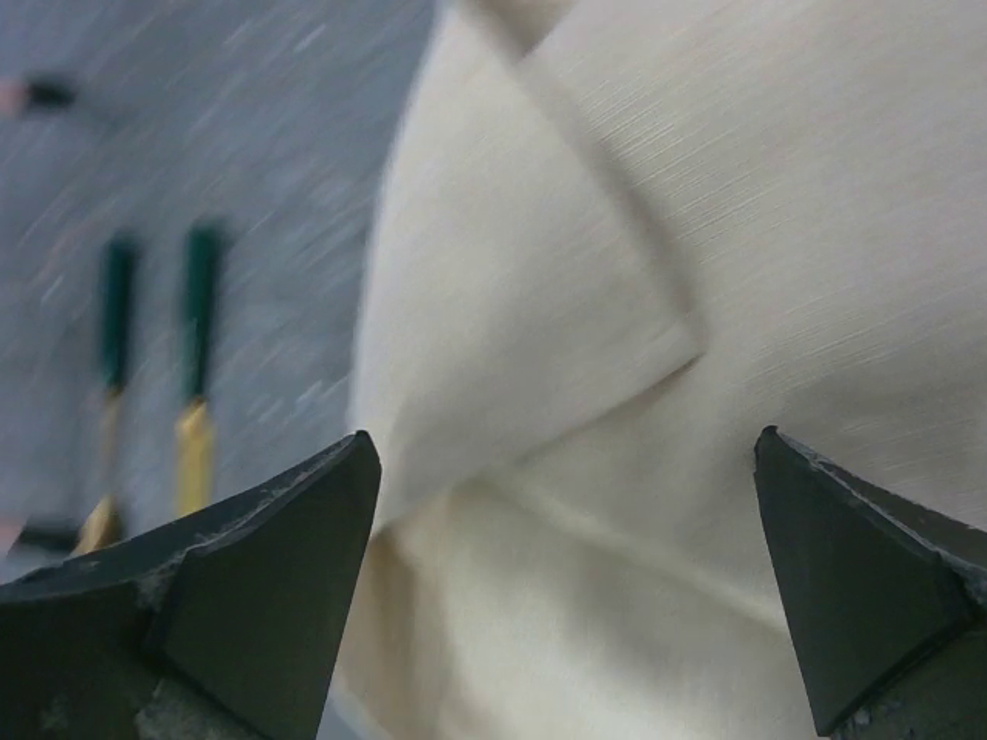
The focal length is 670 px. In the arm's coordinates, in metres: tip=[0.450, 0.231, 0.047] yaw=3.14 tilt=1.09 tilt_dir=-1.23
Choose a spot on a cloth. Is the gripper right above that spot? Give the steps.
Cloth: at (841, 219)
Where the gripper would land: (639, 445)
Error right in the picture ≈ 0.054 m
Error up in the picture ≈ 0.052 m
Picture right, in the arm's axes = (cos(yaw), sin(yaw)) = (cos(3.14), sin(3.14)) = (-1.000, 0.002)
Picture up, in the arm's axes = (-sin(yaw), cos(yaw)) = (-0.002, -1.000)
Move = error right × picture right + error up × picture up = 0.054 × (-1.000, 0.002) + 0.052 × (-0.002, -1.000) = (-0.054, -0.052) m
Target = tip + move = (0.450, 0.231) + (-0.054, -0.052) = (0.396, 0.179) m
Distance to move = √((-0.054)² + (-0.052)²) = 0.075 m
Lined up (within 0.02 m)? 0.075 ≥ 0.02, so no
